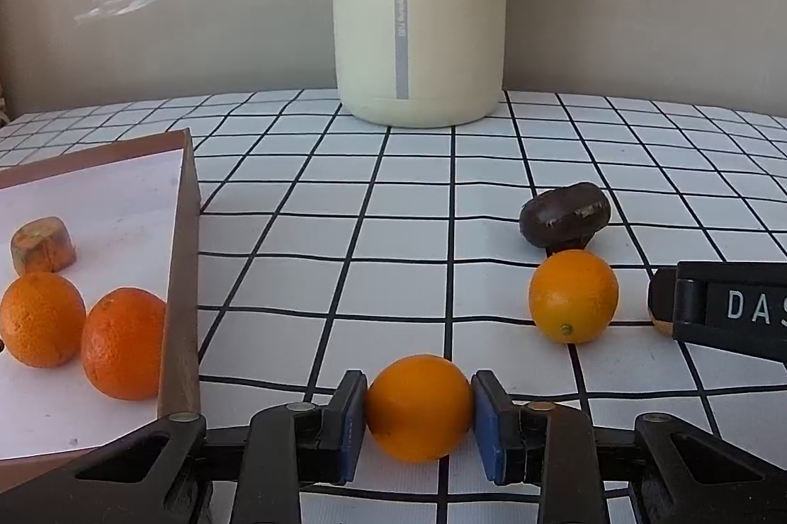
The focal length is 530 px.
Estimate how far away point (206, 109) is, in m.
0.432
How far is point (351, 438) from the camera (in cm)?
10.8
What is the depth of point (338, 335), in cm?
19.7
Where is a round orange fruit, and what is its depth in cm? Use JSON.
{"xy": [419, 407], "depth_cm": 13.0}
